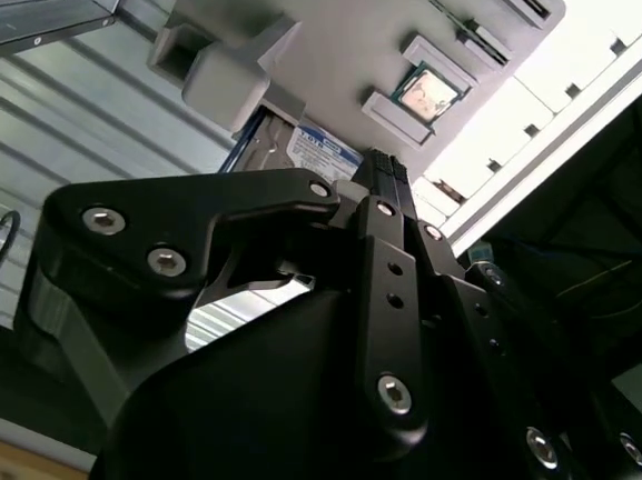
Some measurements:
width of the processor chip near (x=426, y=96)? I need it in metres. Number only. 0.033
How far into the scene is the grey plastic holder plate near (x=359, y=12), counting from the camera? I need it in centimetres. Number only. 29.6
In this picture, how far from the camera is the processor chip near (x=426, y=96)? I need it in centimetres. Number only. 31.5
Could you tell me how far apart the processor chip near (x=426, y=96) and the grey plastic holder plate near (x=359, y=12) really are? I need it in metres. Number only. 0.073
